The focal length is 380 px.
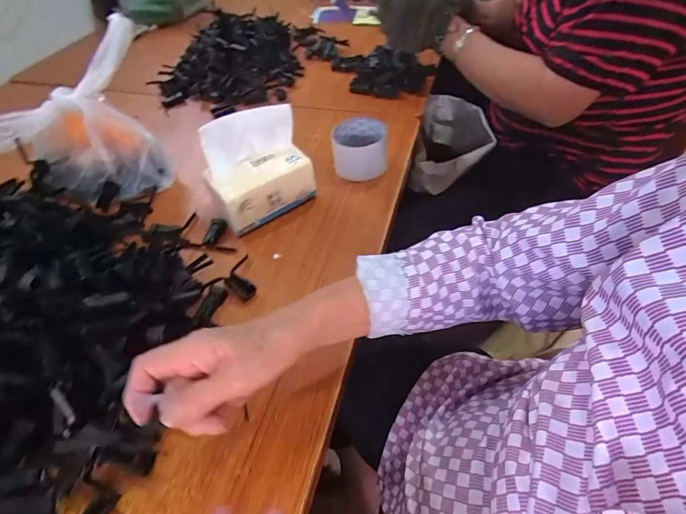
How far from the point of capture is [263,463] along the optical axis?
347 millimetres

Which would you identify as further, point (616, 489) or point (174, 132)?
point (174, 132)

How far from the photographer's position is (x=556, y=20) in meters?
0.566

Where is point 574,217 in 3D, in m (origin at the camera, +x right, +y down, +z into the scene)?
(0.176, -0.030, 0.291)

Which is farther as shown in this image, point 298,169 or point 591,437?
point 298,169

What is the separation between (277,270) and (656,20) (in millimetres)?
594

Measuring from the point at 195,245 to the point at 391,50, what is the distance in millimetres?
505

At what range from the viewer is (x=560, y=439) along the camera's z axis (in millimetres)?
248

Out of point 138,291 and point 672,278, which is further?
point 138,291

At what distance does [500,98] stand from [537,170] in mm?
150

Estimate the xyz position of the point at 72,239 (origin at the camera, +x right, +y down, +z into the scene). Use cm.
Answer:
(-35.1, -2.2, 49.6)

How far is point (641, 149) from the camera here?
2.143 feet

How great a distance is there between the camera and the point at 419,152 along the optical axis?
0.770 meters

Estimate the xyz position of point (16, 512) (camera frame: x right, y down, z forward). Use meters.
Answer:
(-0.269, 0.211, 0.316)

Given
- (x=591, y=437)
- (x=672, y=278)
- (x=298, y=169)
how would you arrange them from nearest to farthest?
(x=672, y=278), (x=591, y=437), (x=298, y=169)

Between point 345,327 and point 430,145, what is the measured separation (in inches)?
29.56

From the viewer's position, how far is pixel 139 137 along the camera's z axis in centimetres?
59.1

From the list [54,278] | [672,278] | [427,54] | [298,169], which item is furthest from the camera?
[427,54]

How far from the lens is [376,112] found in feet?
2.337

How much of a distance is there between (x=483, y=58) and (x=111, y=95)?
0.749m

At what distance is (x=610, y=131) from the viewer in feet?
2.080

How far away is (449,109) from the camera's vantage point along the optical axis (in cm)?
93.3

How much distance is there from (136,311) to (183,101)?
1.794 ft
